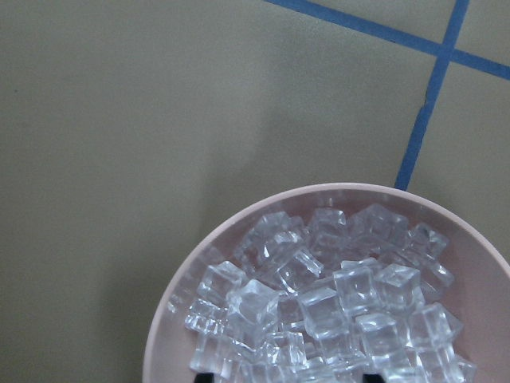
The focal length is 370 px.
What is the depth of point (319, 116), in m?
0.282
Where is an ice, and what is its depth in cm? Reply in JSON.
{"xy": [358, 295], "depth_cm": 22.0}
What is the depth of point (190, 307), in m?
0.224
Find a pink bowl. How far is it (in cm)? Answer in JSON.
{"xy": [476, 298], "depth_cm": 21.5}
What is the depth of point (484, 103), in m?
0.281
